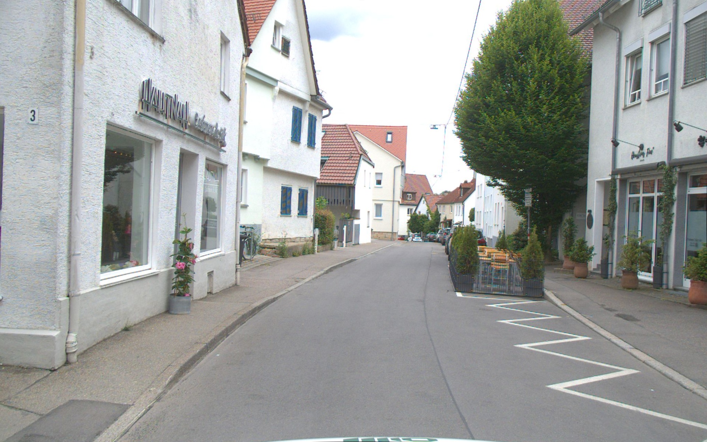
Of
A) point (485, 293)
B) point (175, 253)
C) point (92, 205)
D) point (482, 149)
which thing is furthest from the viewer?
point (482, 149)

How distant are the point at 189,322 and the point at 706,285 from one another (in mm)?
10066

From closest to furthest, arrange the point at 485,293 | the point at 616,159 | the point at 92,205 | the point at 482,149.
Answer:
the point at 92,205
the point at 485,293
the point at 616,159
the point at 482,149

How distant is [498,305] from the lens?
11.8m

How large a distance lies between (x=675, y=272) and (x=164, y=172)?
41.1ft

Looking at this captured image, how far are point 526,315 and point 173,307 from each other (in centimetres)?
603

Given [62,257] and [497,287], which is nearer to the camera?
[62,257]

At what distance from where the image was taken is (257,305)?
9897 millimetres

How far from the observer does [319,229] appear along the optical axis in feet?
93.4

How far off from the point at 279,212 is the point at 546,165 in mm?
9991

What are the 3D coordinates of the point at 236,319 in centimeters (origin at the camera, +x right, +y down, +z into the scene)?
(-172, 137, 835)

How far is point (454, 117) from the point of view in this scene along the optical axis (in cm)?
2437

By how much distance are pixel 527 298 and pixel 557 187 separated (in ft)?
30.6

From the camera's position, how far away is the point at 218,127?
10.2 metres

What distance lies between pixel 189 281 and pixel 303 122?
16.0 m

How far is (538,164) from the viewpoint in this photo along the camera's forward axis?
67.1 feet

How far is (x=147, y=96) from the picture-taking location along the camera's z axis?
719 centimetres

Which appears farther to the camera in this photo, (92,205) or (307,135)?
(307,135)

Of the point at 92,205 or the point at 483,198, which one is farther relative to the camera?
the point at 483,198

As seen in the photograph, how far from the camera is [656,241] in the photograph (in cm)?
1466

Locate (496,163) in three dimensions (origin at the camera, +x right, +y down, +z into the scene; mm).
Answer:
(4971, -1874, 21556)

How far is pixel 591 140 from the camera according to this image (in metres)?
19.9

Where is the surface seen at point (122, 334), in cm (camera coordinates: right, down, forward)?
(-270, 127, 676)
